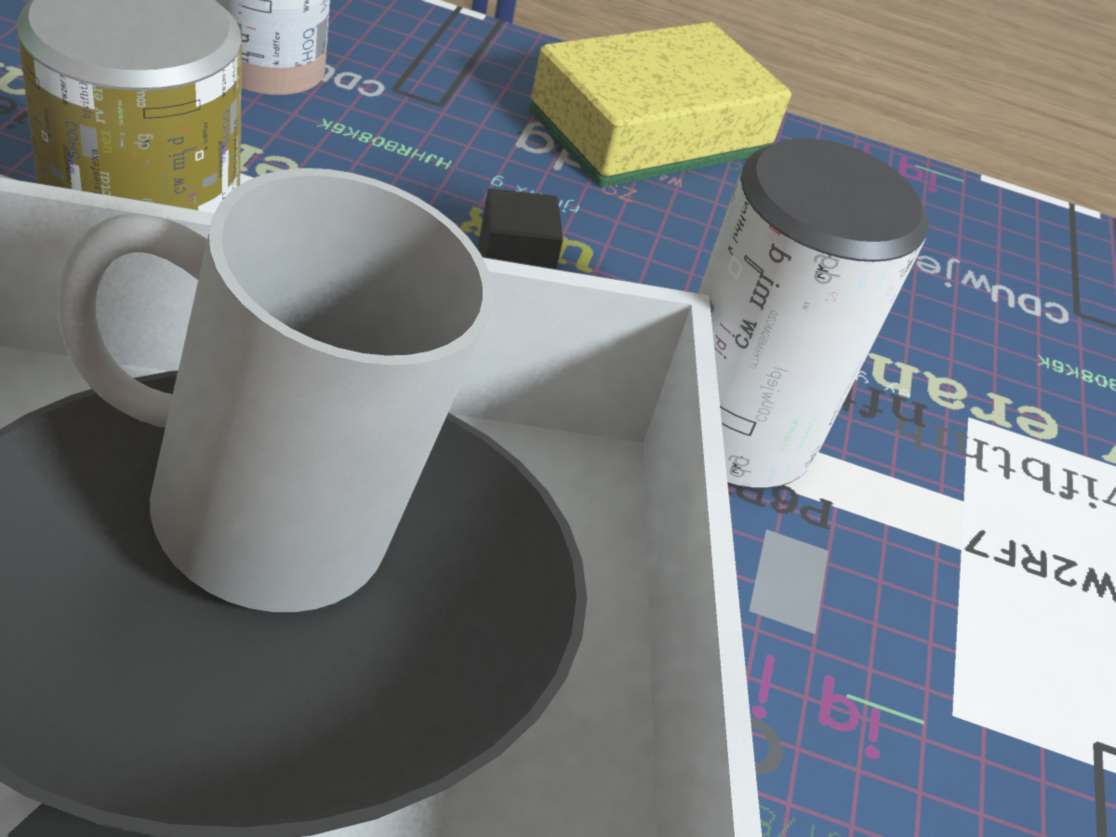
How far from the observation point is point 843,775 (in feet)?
1.312

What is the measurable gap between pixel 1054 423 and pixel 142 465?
38.4 centimetres

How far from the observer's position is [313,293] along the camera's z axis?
35.7 cm

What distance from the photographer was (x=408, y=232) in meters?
0.339

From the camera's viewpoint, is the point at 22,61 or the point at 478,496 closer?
the point at 478,496

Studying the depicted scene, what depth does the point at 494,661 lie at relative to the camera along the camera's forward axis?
0.344 meters

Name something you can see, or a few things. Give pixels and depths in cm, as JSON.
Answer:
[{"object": "sponge", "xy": [656, 101], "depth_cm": 59.8}, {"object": "block", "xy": [522, 228], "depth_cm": 51.9}]

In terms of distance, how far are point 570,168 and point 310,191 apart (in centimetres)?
29.9

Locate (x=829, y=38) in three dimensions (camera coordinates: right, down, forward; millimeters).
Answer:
(521, -731, 2372)

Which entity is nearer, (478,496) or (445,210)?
(478,496)

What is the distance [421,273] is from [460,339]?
0.049 metres

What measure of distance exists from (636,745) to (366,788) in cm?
11.3

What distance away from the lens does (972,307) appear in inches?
23.42

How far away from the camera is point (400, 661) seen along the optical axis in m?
0.352

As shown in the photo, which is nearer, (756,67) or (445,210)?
(445,210)

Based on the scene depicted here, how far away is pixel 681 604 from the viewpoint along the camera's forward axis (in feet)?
1.255

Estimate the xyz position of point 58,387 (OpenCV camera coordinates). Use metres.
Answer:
(-0.181, -0.011, 0.447)

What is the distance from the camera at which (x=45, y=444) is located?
365mm
